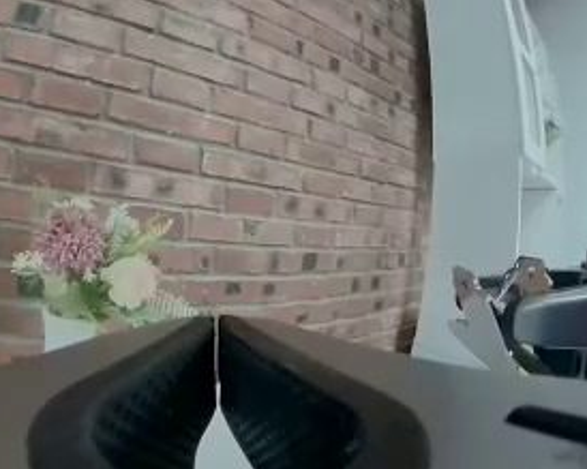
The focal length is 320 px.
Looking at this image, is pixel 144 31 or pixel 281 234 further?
pixel 281 234

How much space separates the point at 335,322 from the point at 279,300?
0.667ft

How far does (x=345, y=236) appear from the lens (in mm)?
835

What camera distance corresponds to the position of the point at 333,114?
0.762 metres

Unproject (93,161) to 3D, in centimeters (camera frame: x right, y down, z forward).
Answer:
(-30.9, -10.5, 43.0)

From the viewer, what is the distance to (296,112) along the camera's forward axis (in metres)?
0.687

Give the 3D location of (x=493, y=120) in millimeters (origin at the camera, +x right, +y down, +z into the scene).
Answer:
(565, -283, 828)

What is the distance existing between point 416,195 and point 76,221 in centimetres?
99.9

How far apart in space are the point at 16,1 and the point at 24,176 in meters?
0.291

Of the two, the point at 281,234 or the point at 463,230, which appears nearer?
the point at 281,234

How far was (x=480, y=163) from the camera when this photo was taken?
866 millimetres

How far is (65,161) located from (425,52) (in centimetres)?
119.8

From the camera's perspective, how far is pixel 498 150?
82.8cm

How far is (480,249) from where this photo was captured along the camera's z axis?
871 mm

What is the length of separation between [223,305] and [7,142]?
477mm

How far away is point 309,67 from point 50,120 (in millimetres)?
571

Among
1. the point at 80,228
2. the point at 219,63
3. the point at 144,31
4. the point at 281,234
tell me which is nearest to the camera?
the point at 80,228

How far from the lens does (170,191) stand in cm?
52.2

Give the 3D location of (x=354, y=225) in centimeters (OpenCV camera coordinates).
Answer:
(15.6, -2.0, 85.1)

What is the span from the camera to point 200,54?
0.519 m

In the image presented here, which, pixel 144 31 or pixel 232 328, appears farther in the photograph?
pixel 144 31

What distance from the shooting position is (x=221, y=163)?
581 mm

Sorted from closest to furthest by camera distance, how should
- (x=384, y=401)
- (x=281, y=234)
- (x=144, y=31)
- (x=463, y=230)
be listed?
1. (x=384, y=401)
2. (x=144, y=31)
3. (x=281, y=234)
4. (x=463, y=230)
